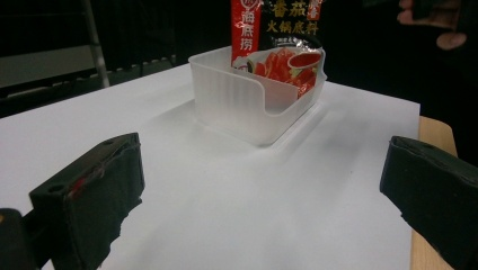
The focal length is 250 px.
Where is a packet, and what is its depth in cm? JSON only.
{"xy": [276, 43], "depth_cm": 37.7}
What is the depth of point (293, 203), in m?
0.249
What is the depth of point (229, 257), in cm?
19.7
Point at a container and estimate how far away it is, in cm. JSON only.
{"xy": [248, 104], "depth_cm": 29.7}
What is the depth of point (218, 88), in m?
0.312
